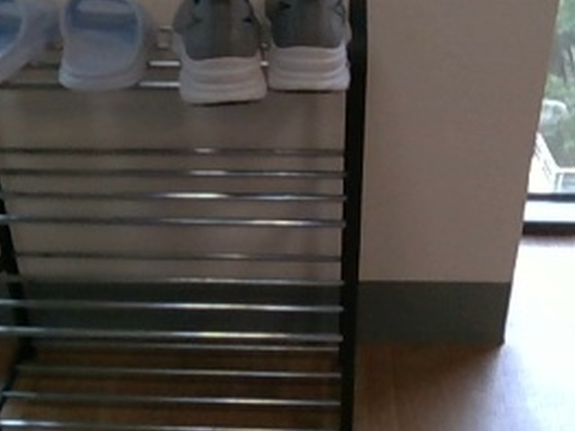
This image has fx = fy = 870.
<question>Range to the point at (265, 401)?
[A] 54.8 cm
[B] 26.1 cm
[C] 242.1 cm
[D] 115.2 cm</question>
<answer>D</answer>
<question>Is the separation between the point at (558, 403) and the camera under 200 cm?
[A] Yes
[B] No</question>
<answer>A</answer>
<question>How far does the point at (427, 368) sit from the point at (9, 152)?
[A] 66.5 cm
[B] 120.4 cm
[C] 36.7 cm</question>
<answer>A</answer>
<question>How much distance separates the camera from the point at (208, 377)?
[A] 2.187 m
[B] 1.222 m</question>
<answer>B</answer>
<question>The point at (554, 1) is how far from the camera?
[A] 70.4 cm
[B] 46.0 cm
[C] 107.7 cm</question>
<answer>C</answer>
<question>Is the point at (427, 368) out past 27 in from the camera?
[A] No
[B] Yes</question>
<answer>B</answer>
